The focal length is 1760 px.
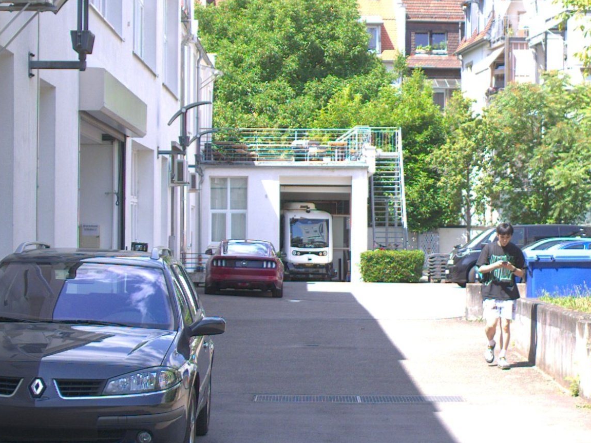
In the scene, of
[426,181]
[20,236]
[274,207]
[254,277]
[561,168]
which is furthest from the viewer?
[426,181]

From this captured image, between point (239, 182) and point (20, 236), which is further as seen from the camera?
point (239, 182)

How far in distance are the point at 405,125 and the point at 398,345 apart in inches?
1786

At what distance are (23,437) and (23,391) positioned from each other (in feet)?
0.88

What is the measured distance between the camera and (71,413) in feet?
33.6

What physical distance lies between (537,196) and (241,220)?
1295 centimetres

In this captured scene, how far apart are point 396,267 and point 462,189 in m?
9.19

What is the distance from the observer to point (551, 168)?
2561 inches

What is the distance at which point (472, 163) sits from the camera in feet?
213

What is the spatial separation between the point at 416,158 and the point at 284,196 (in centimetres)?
994

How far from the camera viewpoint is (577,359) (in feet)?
62.2

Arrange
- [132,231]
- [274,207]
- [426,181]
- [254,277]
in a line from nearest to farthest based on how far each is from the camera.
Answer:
[132,231], [254,277], [274,207], [426,181]

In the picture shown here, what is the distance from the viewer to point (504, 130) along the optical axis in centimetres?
6490

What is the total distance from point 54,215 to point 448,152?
164ft

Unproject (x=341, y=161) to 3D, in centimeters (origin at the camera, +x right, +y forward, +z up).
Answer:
(181, 6956, 235)

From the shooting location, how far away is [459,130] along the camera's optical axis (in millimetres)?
71406

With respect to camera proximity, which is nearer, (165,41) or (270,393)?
(270,393)

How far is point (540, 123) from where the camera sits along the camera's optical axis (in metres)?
65.5

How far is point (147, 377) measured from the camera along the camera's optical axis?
10.6 meters

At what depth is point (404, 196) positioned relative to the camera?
6539 centimetres

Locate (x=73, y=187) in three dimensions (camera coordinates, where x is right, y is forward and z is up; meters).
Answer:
(-2.72, 21.56, 0.42)

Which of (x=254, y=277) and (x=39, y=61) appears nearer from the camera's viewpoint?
(x=39, y=61)

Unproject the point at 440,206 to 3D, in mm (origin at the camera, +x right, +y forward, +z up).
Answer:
(5724, 69588, 592)
